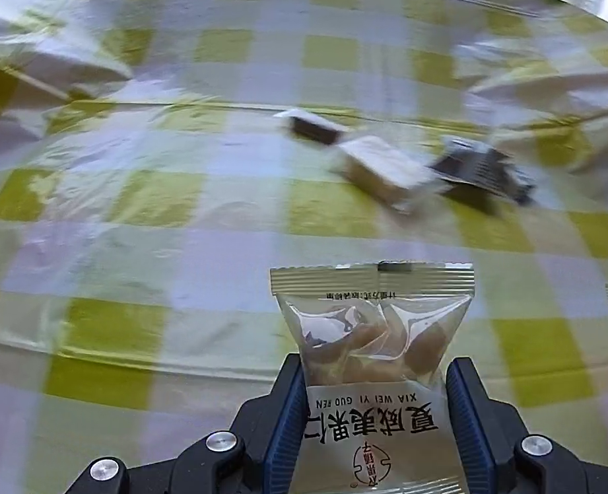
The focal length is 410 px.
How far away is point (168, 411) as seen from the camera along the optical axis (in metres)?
0.157

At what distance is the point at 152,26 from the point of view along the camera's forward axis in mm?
387

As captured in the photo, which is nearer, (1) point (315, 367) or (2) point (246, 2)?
(1) point (315, 367)

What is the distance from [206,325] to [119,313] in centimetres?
4.7

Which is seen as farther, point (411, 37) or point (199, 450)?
point (411, 37)

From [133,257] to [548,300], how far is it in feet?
0.811

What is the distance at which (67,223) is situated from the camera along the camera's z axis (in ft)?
0.749

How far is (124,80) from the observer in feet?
1.177

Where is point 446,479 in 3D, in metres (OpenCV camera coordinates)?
(0.037, 0.064, 0.094)

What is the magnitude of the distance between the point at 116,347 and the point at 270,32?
13.91 inches

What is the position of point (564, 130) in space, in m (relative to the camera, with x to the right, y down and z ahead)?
(0.247, -0.117, 0.324)

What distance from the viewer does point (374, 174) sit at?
0.264 m

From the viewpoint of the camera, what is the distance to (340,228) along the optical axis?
9.65 inches

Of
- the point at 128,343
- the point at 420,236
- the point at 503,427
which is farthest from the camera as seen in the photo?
the point at 420,236

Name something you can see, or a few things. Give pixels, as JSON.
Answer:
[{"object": "clear nut packet", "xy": [375, 386]}]

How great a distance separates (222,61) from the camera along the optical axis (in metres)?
0.374

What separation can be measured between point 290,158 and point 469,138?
6.79 inches

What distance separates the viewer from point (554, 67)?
35.6cm
